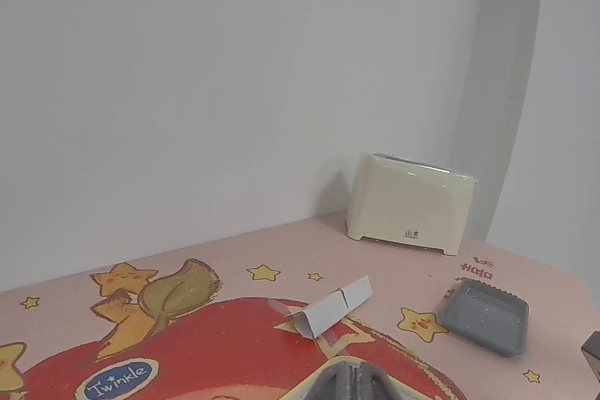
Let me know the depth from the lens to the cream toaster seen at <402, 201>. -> Depth: 53.5 cm.
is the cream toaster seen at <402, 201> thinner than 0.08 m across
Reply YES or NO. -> NO
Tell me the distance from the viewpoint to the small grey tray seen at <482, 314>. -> Depth: 36.0 cm.
